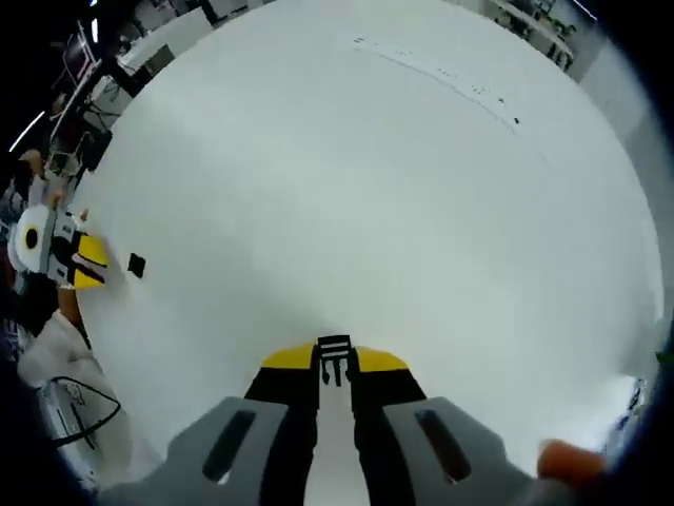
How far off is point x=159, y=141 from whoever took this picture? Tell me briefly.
About 201 millimeters.
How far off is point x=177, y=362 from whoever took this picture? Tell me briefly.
About 148 millimeters.
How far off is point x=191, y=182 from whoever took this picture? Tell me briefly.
About 177 millimeters.
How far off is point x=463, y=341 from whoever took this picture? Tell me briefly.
About 132 millimeters.
